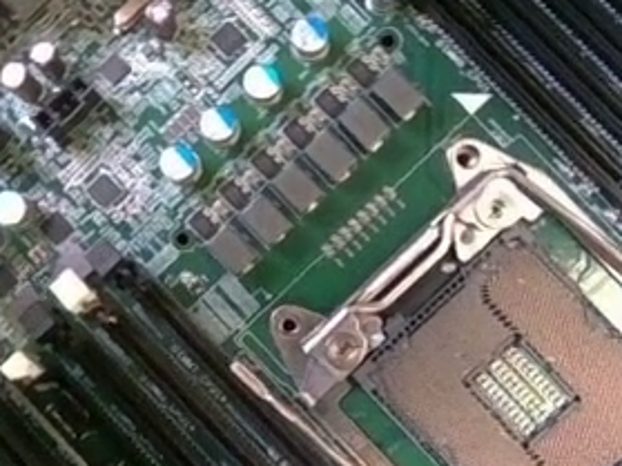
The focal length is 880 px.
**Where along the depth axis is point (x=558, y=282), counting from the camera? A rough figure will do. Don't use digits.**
Twenty-one centimetres

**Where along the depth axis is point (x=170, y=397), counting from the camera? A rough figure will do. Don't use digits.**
Twenty centimetres

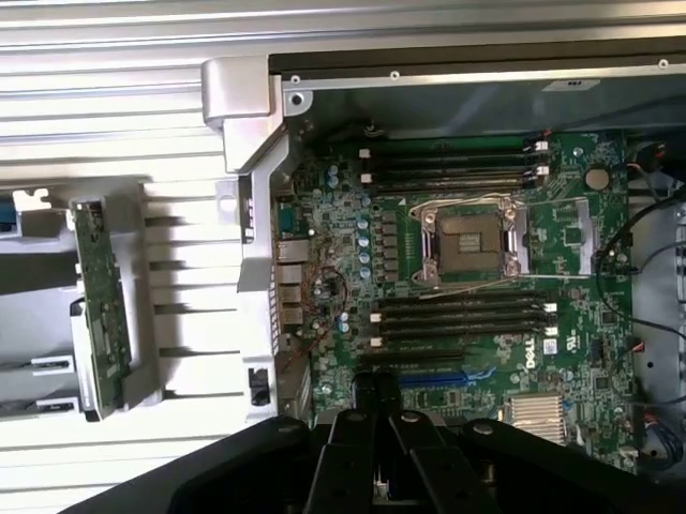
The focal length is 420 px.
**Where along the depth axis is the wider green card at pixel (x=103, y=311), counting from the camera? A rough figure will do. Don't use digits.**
Thirty-two centimetres

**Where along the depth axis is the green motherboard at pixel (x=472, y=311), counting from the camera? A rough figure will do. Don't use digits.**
Thirty-six centimetres

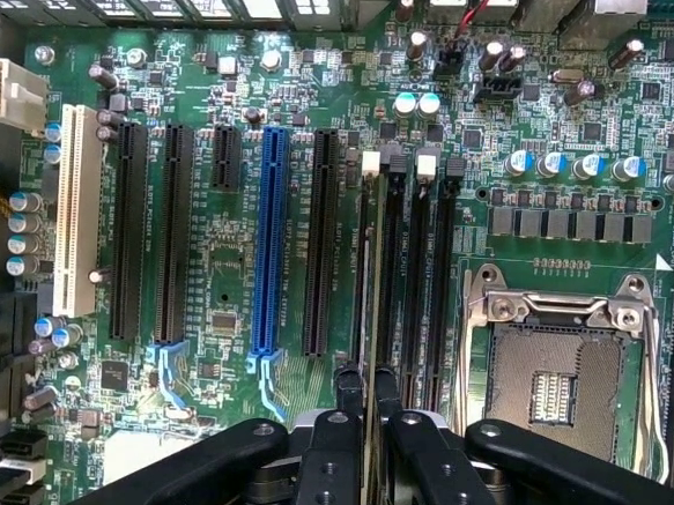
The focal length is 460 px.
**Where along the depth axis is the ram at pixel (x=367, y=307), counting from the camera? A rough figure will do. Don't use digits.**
Eighteen centimetres

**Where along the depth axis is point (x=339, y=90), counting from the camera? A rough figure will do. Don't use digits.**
Nineteen centimetres

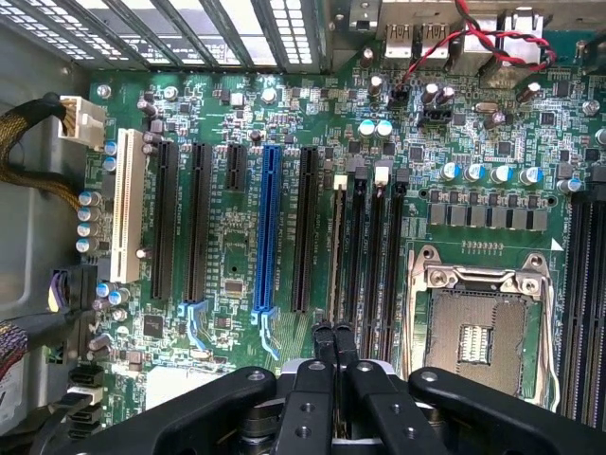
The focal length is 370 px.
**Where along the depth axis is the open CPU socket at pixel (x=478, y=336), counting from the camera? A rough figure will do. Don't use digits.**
Twenty centimetres

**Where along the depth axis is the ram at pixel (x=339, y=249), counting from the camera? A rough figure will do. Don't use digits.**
Twenty centimetres

